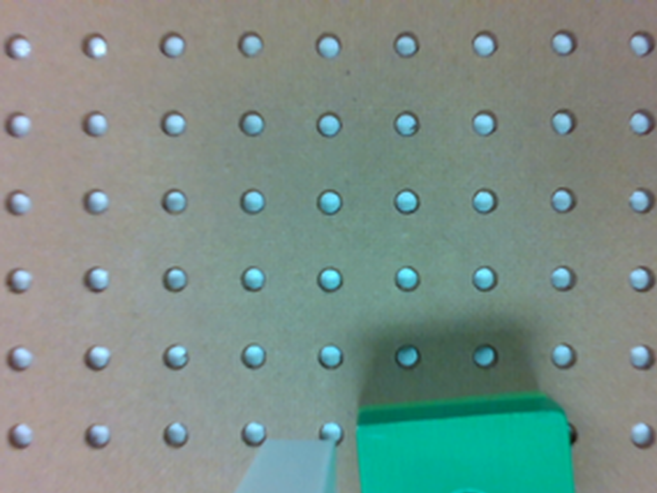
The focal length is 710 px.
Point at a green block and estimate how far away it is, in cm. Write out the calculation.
Pixel: (468, 475)
Endpoints: (361, 489), (573, 472)
Span in the image = sqrt((573 - 361)^2 + (489 - 472)^2) = 213 px
True span ≈ 5.9 cm
Distance from the camera = focal length * true span / span in the image = 710 * 5.9 / 213 = 19.7 cm
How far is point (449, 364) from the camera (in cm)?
23.1
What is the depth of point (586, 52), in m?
0.231
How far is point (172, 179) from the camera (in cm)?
23.2
